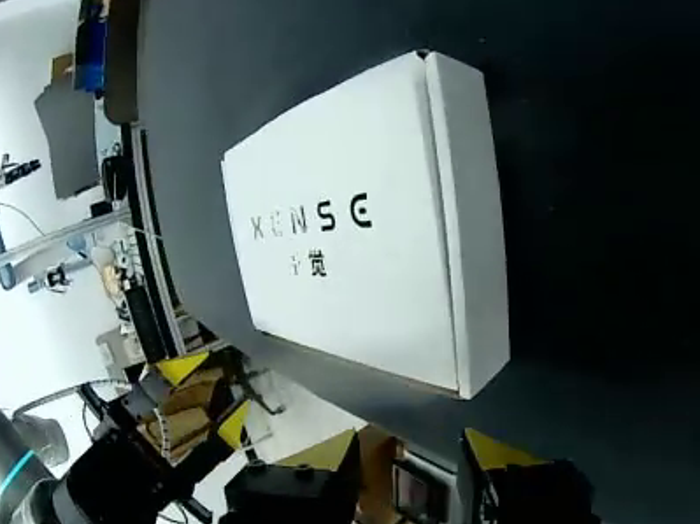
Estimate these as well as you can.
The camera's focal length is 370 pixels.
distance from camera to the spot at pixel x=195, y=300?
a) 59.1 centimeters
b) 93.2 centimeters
a
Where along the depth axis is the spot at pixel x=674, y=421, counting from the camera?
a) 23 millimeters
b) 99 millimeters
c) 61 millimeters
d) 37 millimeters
b
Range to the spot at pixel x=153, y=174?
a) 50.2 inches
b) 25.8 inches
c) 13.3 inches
b
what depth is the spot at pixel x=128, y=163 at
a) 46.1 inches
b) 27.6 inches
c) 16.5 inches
a
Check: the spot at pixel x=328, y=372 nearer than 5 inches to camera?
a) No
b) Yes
a
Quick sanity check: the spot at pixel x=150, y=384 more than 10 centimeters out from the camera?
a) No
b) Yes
b
